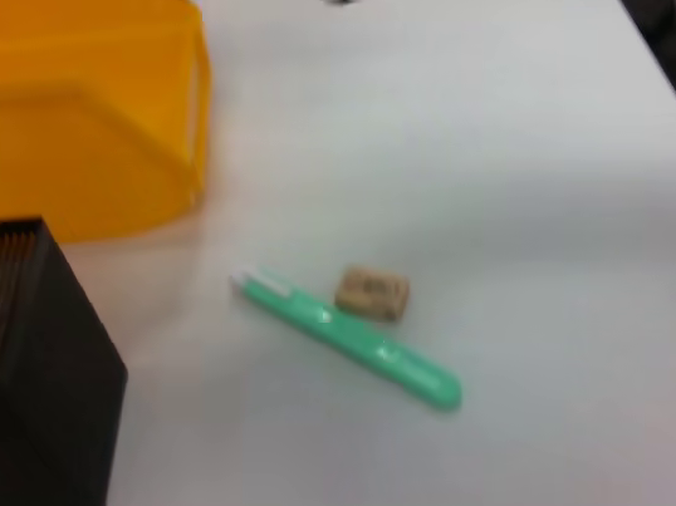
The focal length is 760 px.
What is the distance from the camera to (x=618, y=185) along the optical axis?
0.417m

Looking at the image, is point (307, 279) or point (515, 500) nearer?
point (515, 500)

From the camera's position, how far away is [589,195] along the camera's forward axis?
1.358 feet

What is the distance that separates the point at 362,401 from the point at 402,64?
252 millimetres

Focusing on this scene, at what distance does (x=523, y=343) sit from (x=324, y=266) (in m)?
0.106

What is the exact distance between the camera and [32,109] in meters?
0.337

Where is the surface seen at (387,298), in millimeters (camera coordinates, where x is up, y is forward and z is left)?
(-22, 366, -24)

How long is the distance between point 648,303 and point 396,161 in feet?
0.512

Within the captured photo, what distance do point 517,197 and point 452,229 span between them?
0.136 ft

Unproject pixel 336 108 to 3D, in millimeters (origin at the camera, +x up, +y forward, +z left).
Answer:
(91, 480, 1)

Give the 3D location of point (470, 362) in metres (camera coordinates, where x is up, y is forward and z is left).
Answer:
(-0.050, 0.351, -0.060)

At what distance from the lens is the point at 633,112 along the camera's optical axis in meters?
0.455

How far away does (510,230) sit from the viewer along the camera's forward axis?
402mm

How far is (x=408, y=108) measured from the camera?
1.554ft

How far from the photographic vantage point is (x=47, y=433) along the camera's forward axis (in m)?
0.266

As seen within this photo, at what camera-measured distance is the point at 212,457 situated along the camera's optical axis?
32.9 centimetres

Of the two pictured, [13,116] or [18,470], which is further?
[13,116]

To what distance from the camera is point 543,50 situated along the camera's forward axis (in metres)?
0.501

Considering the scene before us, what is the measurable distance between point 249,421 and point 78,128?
15.4 cm

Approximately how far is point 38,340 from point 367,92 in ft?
0.944

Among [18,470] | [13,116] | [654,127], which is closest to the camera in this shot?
[18,470]

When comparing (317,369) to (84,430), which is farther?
(317,369)

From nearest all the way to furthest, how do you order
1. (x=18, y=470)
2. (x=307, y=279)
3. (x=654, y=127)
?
(x=18, y=470) → (x=307, y=279) → (x=654, y=127)
